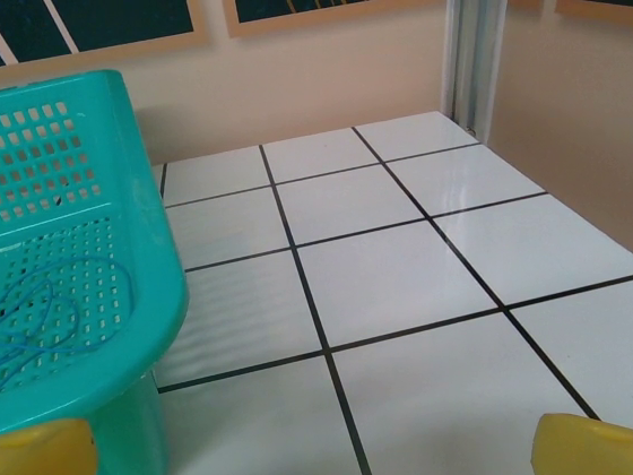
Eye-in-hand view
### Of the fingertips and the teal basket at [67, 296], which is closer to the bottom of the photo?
the fingertips

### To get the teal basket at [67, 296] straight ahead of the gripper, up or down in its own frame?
down

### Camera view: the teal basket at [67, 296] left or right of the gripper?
left

